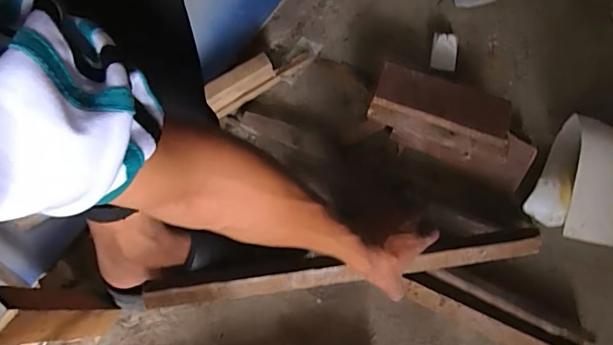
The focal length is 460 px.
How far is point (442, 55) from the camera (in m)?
0.756
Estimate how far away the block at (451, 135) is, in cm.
67.9
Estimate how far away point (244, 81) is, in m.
0.696
